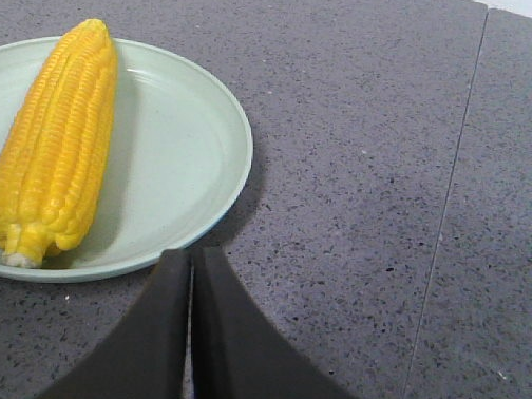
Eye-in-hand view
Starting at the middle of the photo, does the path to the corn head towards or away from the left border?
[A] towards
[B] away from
[A]
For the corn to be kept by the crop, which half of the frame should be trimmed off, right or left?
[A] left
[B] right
[B]
